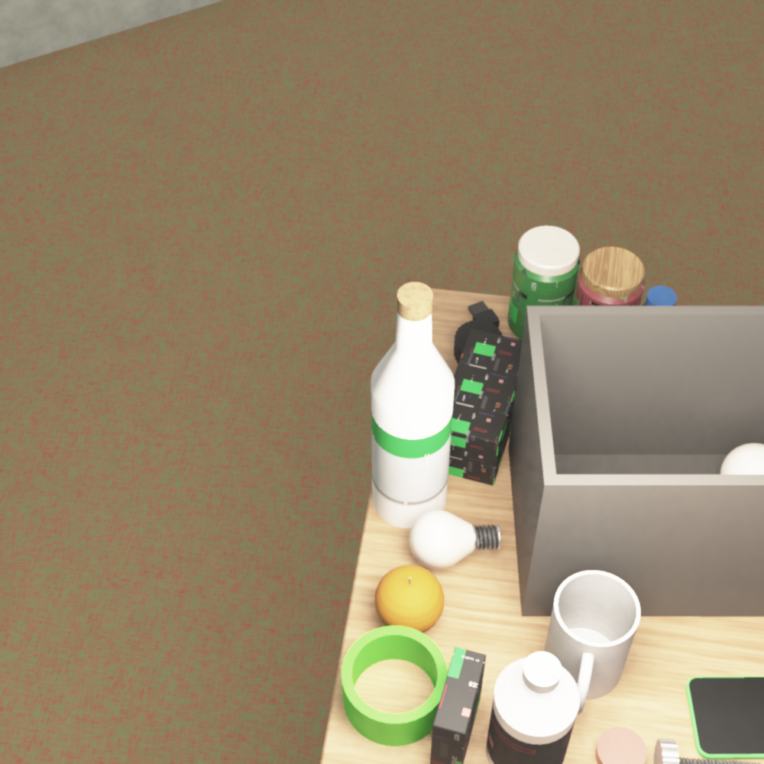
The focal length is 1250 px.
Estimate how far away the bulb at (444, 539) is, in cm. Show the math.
Physical size ≈ 8.8 cm
Edge pixels: (409, 539), (500, 539)
Size in the image = 500 - 409 = 91 px
Depth = focal length * physical size / size in the image = 1250 * 8.8 / 91 = 120.9 cm
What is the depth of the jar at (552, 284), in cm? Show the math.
Physical size ≈ 6.8 cm
Edge pixels: (512, 280), (575, 287)
Size in the image = sqrt((575 - 512)^2 + (287 - 280)^2) = 63 px
Depth = focal length * physical size / size in the image = 1250 * 6.8 / 63 = 134.9 cm
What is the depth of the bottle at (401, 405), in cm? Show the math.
Physical size ≈ 7.4 cm
Edge pixels: (371, 405), (452, 405)
Size in the image = 452 - 371 = 81 px
Depth = focal length * physical size / size in the image = 1250 * 7.4 / 81 = 114.2 cm
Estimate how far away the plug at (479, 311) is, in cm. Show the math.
Physical size ≈ 3.5 cm
Edge pixels: (467, 308), (497, 316)
Size in the image = sqrt((497 - 467)^2 + (316 - 308)^2) = 31 px
Depth = focal length * physical size / size in the image = 1250 * 3.5 / 31 = 141.1 cm
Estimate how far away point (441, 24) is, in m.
3.389
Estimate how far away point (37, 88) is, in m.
3.213
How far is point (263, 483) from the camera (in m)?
2.428
